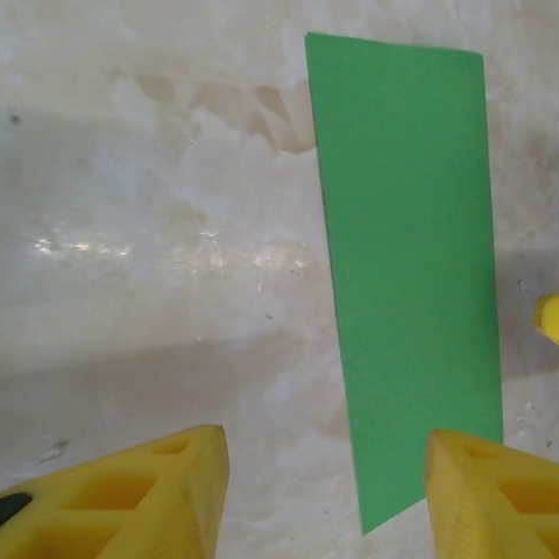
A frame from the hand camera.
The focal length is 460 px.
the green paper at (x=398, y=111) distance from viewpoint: 18 cm
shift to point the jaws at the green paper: Right by 3 cm, then up by 5 cm
